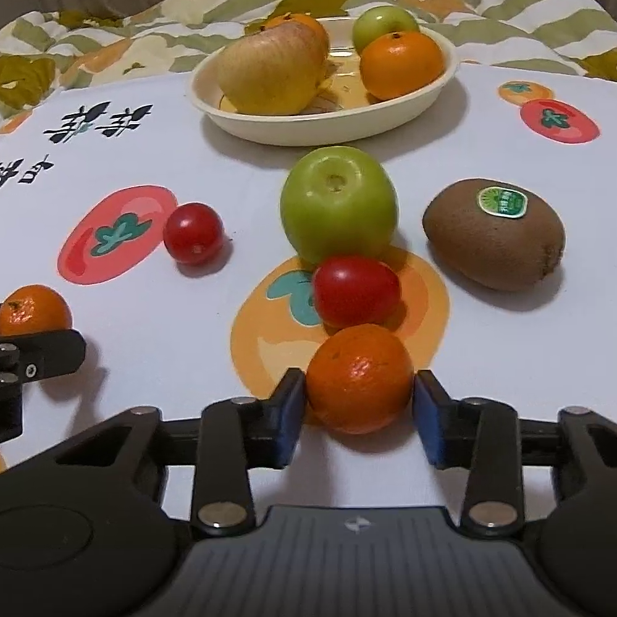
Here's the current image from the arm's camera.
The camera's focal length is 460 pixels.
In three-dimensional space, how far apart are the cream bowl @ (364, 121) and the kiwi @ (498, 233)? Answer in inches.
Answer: 4.6 in
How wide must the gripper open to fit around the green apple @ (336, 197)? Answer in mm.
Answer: 49 mm
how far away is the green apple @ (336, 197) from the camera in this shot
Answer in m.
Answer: 0.186 m
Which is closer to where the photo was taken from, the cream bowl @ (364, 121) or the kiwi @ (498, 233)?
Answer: the kiwi
